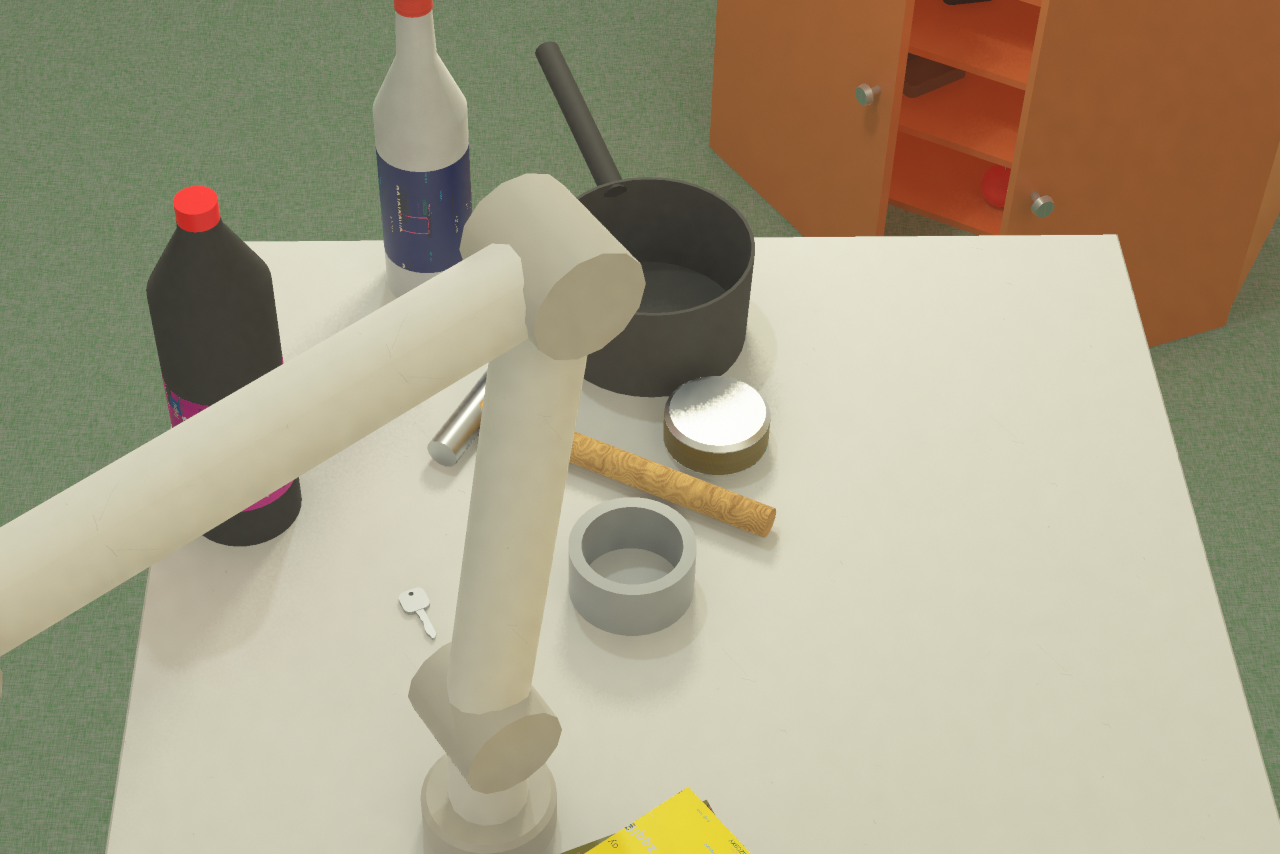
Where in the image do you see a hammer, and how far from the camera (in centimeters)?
(615, 469), 173.2 centimeters

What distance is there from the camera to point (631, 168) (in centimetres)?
315.5

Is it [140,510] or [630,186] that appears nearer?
[140,510]

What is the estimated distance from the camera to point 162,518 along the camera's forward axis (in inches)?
42.33

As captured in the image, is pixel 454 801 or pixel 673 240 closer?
pixel 454 801

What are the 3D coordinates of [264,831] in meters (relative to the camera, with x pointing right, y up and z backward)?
(-0.259, -0.279, -1.519)

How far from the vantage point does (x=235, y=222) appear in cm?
305.7

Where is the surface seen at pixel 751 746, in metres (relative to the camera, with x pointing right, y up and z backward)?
(0.080, -0.228, -1.576)

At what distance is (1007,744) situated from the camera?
1582 millimetres

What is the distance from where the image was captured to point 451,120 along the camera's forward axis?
1755 millimetres

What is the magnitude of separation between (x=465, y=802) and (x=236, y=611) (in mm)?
283

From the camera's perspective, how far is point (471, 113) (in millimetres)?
3234

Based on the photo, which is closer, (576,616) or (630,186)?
(576,616)

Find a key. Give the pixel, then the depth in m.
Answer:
(417, 607), 1.653 m

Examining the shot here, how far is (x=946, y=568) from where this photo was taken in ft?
5.559

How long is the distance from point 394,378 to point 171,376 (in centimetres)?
49.7

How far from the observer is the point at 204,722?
1.581 metres

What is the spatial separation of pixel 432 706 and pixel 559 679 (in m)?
0.207

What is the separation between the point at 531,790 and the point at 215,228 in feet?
1.445
